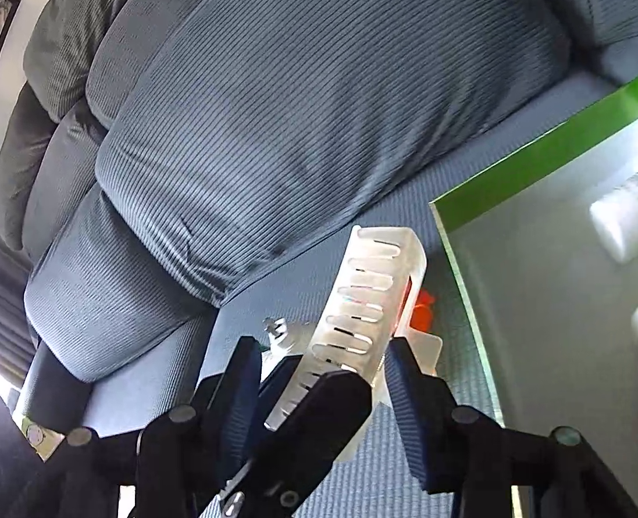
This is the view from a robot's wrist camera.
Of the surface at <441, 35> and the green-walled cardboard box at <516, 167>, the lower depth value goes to the green-walled cardboard box at <516, 167>.
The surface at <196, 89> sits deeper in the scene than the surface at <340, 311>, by 0.253 m.
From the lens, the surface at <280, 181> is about 0.413 m away.
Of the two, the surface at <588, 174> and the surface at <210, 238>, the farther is the surface at <210, 238>.
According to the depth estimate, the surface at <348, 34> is 0.303 m from the camera.
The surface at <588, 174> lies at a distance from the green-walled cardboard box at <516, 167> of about 0.062 m.
